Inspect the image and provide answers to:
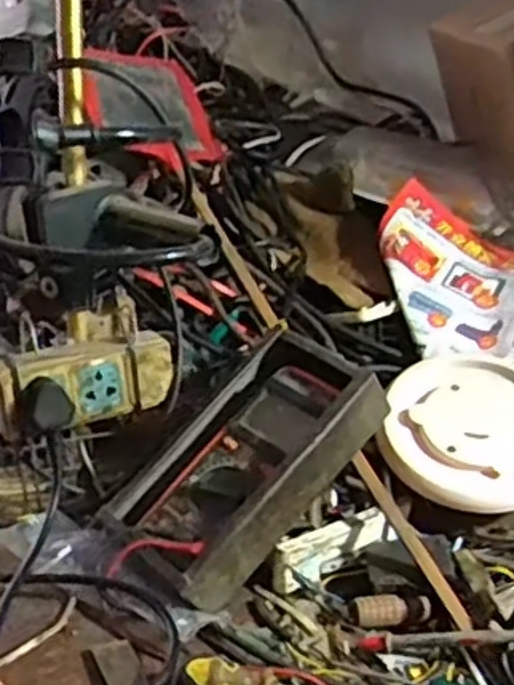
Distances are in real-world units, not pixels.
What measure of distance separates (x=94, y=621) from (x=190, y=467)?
133mm

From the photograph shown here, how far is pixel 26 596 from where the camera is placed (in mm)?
612

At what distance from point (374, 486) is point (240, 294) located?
0.819 ft

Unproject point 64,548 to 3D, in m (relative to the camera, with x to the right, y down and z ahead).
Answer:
(-0.137, 0.147, 0.630)

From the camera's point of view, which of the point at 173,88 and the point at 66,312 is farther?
the point at 173,88

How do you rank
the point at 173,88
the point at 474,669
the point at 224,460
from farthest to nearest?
the point at 173,88 > the point at 224,460 > the point at 474,669

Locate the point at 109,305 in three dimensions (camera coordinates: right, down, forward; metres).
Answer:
(-0.121, -0.027, 0.757)

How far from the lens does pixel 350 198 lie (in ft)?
3.188

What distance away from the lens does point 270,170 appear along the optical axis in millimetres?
1030

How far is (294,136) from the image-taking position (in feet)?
3.955

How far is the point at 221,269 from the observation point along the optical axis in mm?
859

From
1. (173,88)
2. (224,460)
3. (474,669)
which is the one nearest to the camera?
(474,669)

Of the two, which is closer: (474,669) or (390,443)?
(474,669)

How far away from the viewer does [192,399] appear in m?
0.812

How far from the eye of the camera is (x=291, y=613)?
613mm

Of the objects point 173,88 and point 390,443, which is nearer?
point 390,443

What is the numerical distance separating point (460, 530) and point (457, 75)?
1.958 feet

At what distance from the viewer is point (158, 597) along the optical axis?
58.3 cm

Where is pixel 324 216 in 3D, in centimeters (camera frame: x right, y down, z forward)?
(7.2, -12.7, 96.9)

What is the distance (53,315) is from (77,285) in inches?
1.59

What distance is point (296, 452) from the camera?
626 mm

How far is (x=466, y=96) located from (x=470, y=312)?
336mm

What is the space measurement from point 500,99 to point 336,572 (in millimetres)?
577
